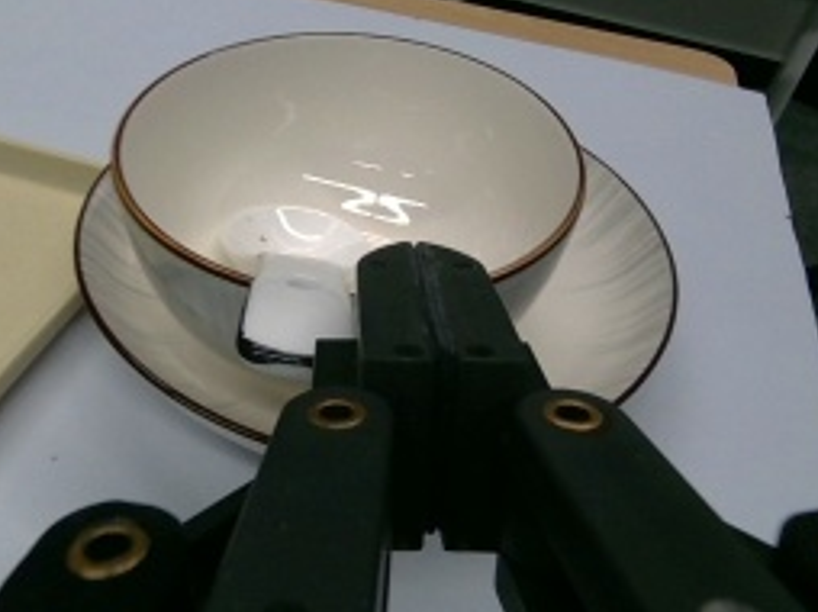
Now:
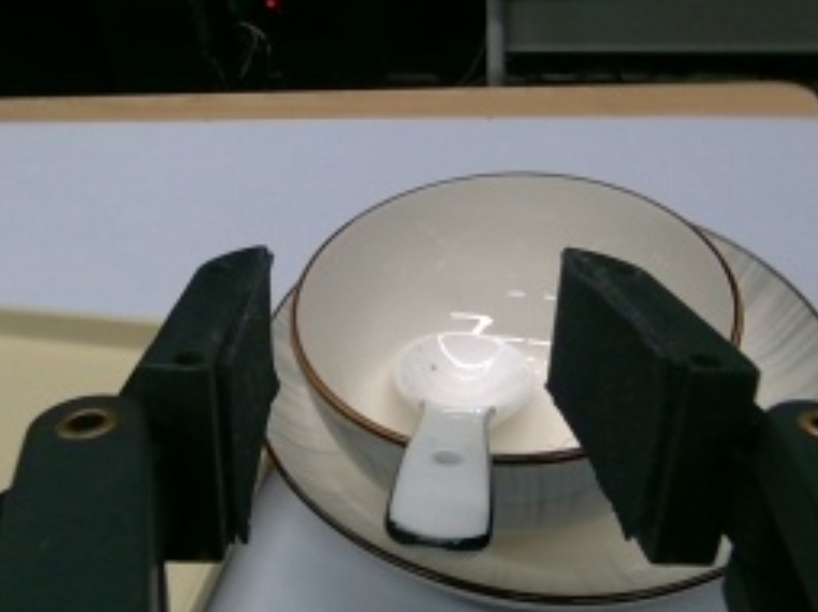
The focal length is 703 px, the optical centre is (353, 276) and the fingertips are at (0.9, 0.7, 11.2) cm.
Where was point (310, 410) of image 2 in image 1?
[129, 246]
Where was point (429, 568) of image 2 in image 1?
[225, 416]
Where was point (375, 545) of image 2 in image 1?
[174, 389]
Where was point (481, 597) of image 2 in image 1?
[258, 447]
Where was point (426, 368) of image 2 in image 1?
[254, 240]
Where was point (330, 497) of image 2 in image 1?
[134, 334]
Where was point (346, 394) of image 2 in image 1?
[174, 232]
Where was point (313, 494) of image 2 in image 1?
[118, 329]
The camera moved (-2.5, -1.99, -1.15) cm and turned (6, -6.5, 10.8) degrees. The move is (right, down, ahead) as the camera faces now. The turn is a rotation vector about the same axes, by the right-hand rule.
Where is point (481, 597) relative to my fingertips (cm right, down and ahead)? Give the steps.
In image 1: (258, 447)
Lens distortion: small
With the camera's turn undone = (258, 447) rotated by (-6, 6.5, -10.8) degrees = (378, 533)
Parallax in x = 378 − 481 = -103 px
Pixels from centre = 378 − 353 = 25 px
Depth = (focal length × move right − pixels from centre × move ahead) / parallax = (703 × (-2.5) − 25 × (-1.15)) / (-103) = (-1757.5 − (-28.75)) / (-103) = -1728.75 / (-103) = 16.8 cm
Right of the camera = (x − centre x) × depth / focal length = (481 − 353) × 16.8 / 703 = 3.1 cm
Down from the camera = (y − centre y) × depth / focal length = (597 − 276) × 16.8 / 703 = 7.7 cm
From the fingertips = (right, down, depth) − fingertips = (3.1, 7.7, 16.8) − (0.9, 0.7, 11.2) = (2.2, 7.0, 5.6) cm
Between the fingers? no
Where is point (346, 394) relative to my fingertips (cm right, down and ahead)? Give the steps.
In image 1: (174, 232)
Lens distortion: small
With the camera's turn undone = (174, 232) rotated by (-6, 6.5, -10.8) degrees = (258, 332)
Parallax in x = 258 − 346 = -88 px
Pixels from centre = 258 − 353 = -95 px
Depth = (focal length × move right − pixels from centre × move ahead) / parallax = (703 × (-2.5) − (-95) × (-1.15)) / (-88) = (-1757.5 − 109.25) / (-88) = -1866.75 / (-88) = 21.2 cm
Right of the camera = (x − centre x) × depth / focal length = (346 − 353) × 21.2 / 703 = -0.2 cm
Down from the camera = (y − centre y) × depth / focal length = (394 − 276) × 21.2 / 703 = 3.6 cm
From the fingertips = (right, down, depth) − fingertips = (-0.2, 3.6, 21.2) − (0.9, 0.7, 11.2) = (-1.1, 2.9, 10.0) cm
Between the fingers? no
